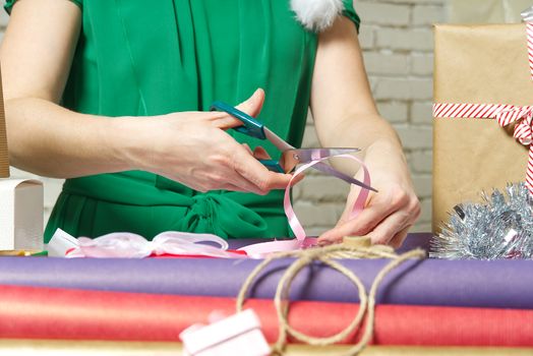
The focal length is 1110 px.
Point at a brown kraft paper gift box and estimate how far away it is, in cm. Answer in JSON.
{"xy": [474, 137], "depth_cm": 118.5}
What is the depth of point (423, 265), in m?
0.80
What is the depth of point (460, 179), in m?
1.19
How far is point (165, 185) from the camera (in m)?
1.27
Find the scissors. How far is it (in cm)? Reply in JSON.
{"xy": [286, 147], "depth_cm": 107.8}
